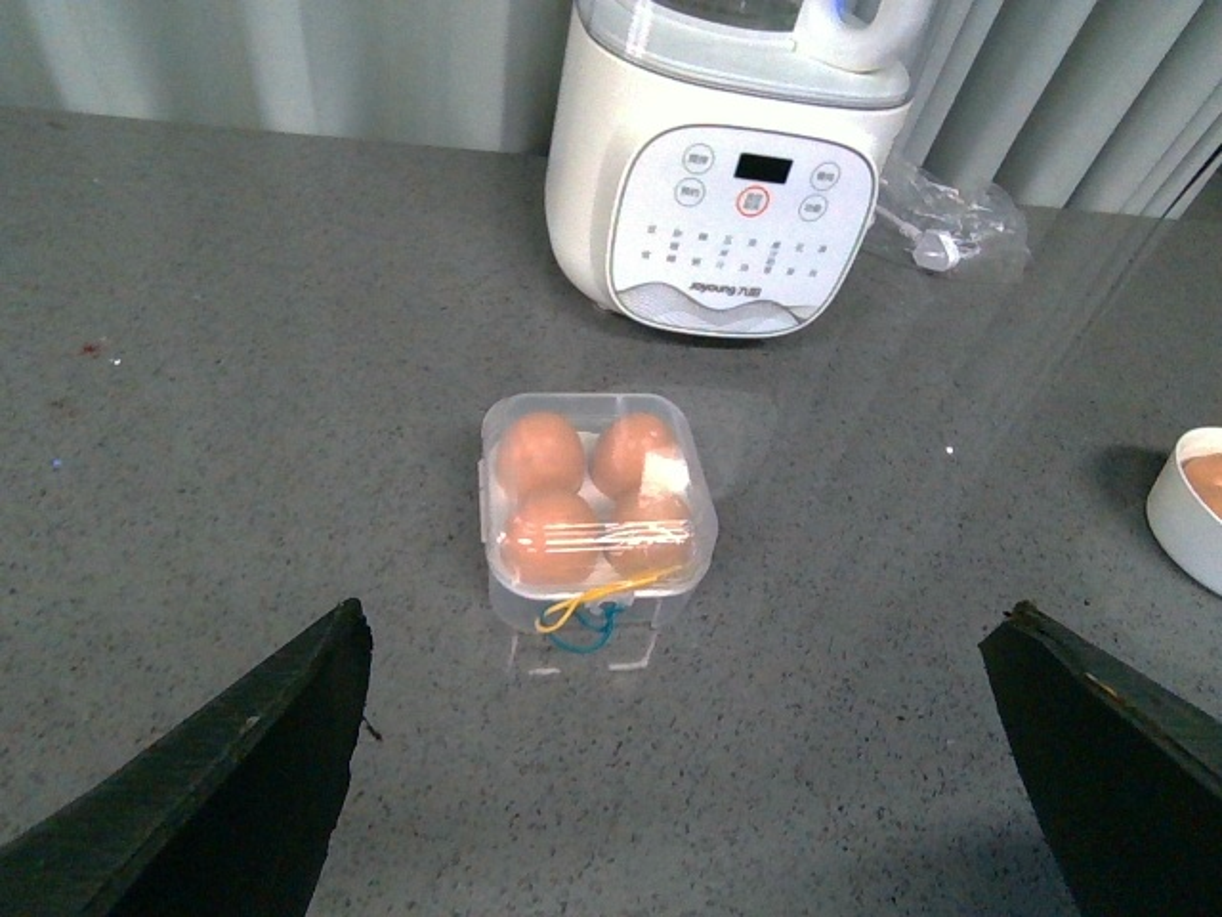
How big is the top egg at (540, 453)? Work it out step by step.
True span ≈ 3.9 cm
Opposite edges: (497, 458), (582, 449)
Apparent span = √((582 - 497)² + (458 - 449)²) = 85 px
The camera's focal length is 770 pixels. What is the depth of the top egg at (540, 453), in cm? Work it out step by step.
Depth = focal length × true span / apparent span = 770 × 3.9 / 85 = 35.3 cm
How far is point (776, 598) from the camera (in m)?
0.38
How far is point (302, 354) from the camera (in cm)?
44.8
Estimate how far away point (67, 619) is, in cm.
31.2
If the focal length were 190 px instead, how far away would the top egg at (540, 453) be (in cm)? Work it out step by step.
Depth = focal length × true span / apparent span = 190 × 3.9 / 85 = 8.7 cm
